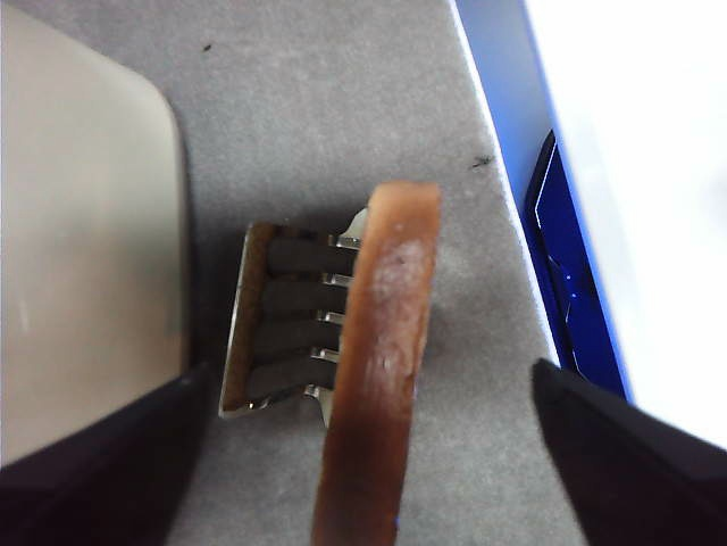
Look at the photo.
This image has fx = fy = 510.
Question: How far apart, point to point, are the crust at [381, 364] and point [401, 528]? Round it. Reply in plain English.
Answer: The crust at [381, 364] and point [401, 528] are 18 centimetres apart.

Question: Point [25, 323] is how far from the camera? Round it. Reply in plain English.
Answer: The range from the camera to point [25, 323] is 18 centimetres.

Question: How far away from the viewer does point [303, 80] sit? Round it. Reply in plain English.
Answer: As far as I can tell, point [303, 80] is 27 centimetres from the camera.

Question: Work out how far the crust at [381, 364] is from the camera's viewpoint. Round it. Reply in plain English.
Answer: The crust at [381, 364] is at a depth of 11 centimetres.

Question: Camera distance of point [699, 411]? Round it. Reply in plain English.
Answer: The z-distance from the camera to point [699, 411] is 22 centimetres.

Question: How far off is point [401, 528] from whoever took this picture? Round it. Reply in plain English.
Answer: Point [401, 528] sits 25 centimetres from the camera.

